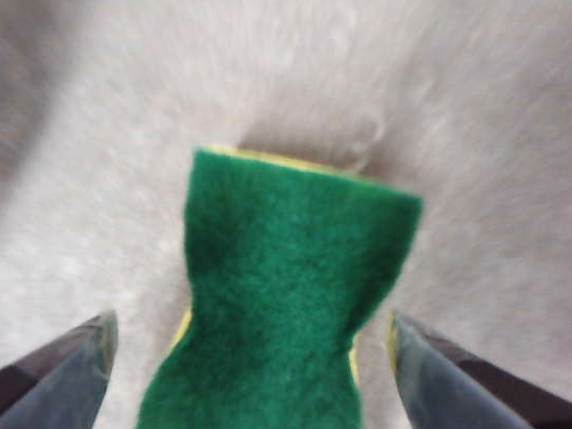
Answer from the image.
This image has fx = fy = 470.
lateral correction for the sponge at (281, 336) (millimetres; positive means right): +8
